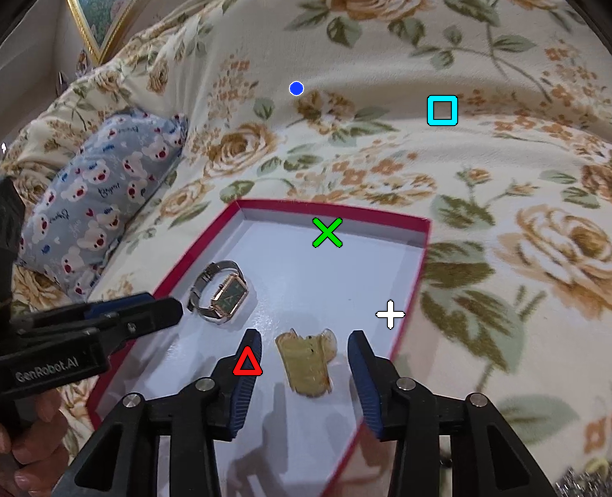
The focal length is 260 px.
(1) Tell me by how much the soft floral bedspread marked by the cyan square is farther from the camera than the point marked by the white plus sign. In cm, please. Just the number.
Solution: 14.2
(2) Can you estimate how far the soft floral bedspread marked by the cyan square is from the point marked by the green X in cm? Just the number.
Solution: 28.2
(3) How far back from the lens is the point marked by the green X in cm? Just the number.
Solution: 23.9
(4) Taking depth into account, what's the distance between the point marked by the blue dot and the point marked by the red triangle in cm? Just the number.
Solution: 43.7
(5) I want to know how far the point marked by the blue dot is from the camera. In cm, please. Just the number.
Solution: 38.4
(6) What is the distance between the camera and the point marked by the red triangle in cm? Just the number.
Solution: 9.0
